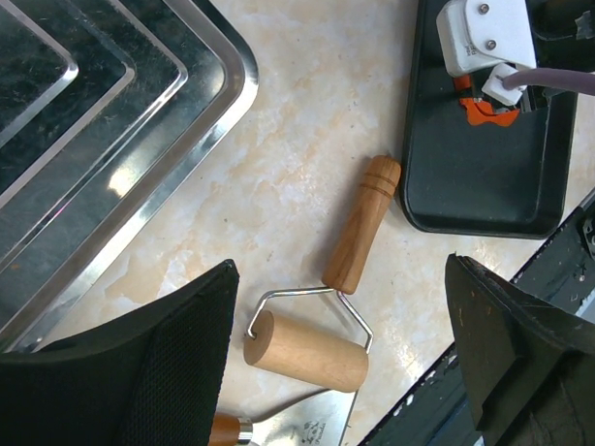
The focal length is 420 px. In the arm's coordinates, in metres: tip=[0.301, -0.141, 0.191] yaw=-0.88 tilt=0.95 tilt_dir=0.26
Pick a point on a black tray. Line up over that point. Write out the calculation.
Black tray: pixel (485, 172)
Where the gripper would land: (225, 231)
Error right in the image ≈ 0.273 m
Error up in the image ≈ 0.052 m
Image right, in the arm's axes = (cos(yaw), sin(yaw)) = (cos(-0.88), sin(-0.88)) = (0.637, -0.771)
Image up, in the arm's axes = (-sin(yaw), cos(yaw)) = (0.771, 0.637)
Move = error right × image right + error up × image up = 0.273 × (0.637, -0.771) + 0.052 × (0.771, 0.637) = (0.214, -0.177) m
Target = tip + move = (0.301, -0.141) + (0.214, -0.177) = (0.515, -0.318) m
Length of the move = √(0.214² + (-0.177)²) = 0.278 m
Lined up before moving (within 0.02 m)? 0.278 ≥ 0.02, so no
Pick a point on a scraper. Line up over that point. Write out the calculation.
Scraper: pixel (311, 424)
Where the gripper would land: (225, 231)
Error right in the image ≈ 0.072 m
Error up in the image ≈ -0.166 m
Image right, in the arm's axes = (cos(yaw), sin(yaw)) = (cos(-0.88), sin(-0.88)) = (0.637, -0.771)
Image up, in the arm's axes = (-sin(yaw), cos(yaw)) = (0.771, 0.637)
Move = error right × image right + error up × image up = 0.072 × (0.637, -0.771) + (-0.166) × (0.771, 0.637) = (-0.082, -0.161) m
Target = tip + move = (0.301, -0.141) + (-0.082, -0.161) = (0.219, -0.302) m
Length of the move = √((-0.082)² + (-0.161)²) = 0.181 m
Lined up before moving (within 0.02 m)? 0.181 ≥ 0.02, so no
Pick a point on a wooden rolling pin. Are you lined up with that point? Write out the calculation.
Wooden rolling pin: pixel (297, 351)
Where the gripper would land: (225, 231)
Error right in the image ≈ 0.042 m
Error up in the image ≈ -0.085 m
Image right, in the arm's axes = (cos(yaw), sin(yaw)) = (cos(-0.88), sin(-0.88)) = (0.637, -0.771)
Image up, in the arm's axes = (-sin(yaw), cos(yaw)) = (0.771, 0.637)
Move = error right × image right + error up × image up = 0.042 × (0.637, -0.771) + (-0.085) × (0.771, 0.637) = (-0.039, -0.087) m
Target = tip + move = (0.301, -0.141) + (-0.039, -0.087) = (0.262, -0.228) m
Length of the move = √((-0.039)² + (-0.087)²) = 0.095 m
Lined up (within 0.02 m)? 0.095 ≥ 0.02, so no
